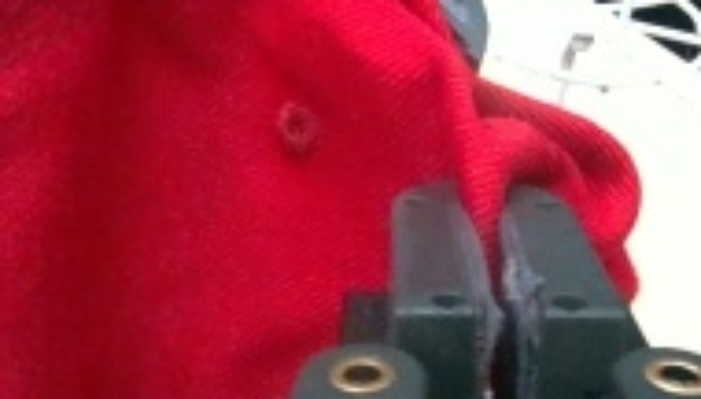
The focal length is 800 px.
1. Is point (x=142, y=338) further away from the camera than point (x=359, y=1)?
yes
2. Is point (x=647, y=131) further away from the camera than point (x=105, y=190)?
yes
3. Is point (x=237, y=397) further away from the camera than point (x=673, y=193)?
no
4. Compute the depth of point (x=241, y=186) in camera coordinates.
12.5 cm, roughly.
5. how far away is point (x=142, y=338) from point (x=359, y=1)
Approximately 6.4 cm.
